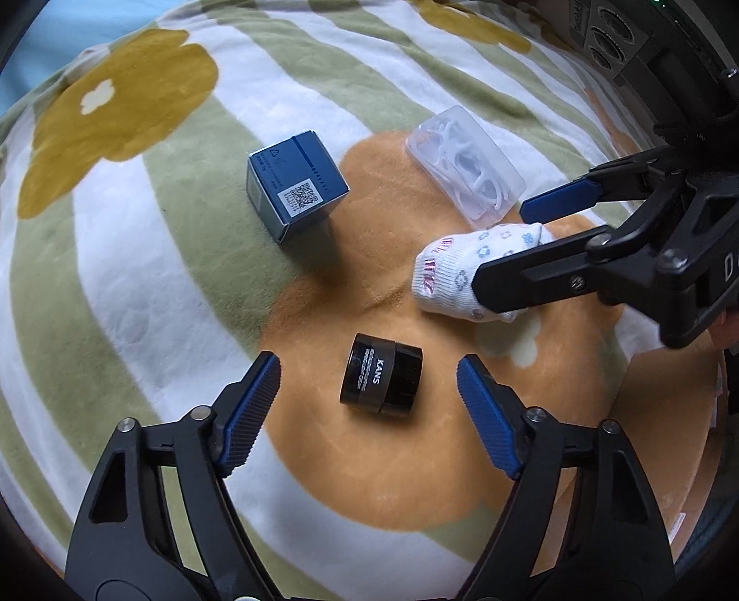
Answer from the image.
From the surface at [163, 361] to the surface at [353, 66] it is 27.2 cm.
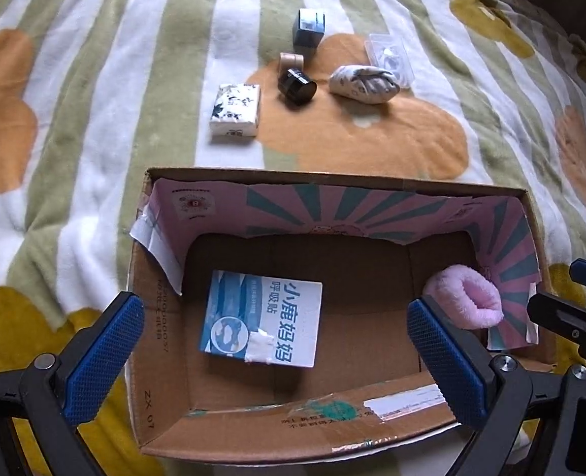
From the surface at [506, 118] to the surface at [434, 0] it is 33.6 cm.
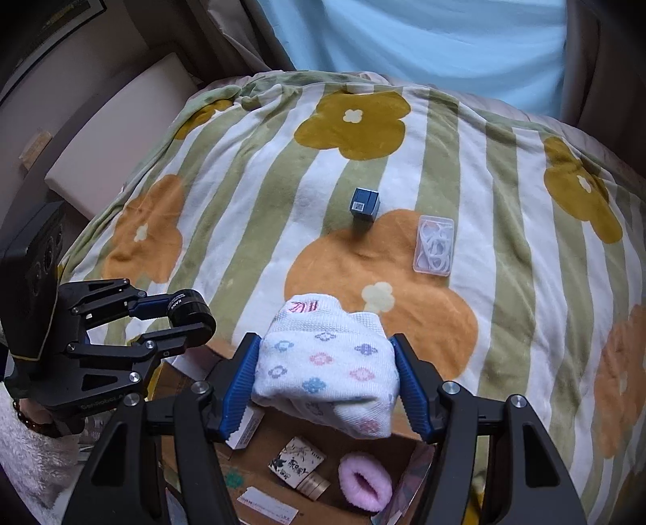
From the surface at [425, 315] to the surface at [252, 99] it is 69.4 cm.
